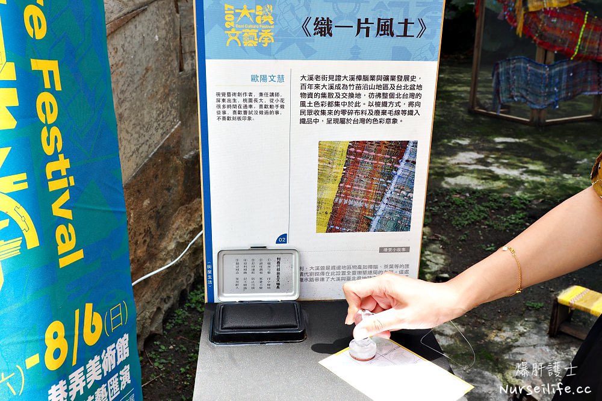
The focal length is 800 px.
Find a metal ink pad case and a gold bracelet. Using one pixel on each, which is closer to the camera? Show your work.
Metal ink pad case: pixel (257, 297), depth ≈ 85.8 cm
Gold bracelet: pixel (519, 270), depth ≈ 72.0 cm
Comparison: 72.0 < 85.8
Closer to the camera: gold bracelet
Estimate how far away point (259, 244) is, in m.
0.855
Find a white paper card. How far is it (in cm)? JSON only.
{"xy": [397, 374], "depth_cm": 76.5}
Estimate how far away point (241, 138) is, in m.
0.818
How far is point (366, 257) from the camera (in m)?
0.870
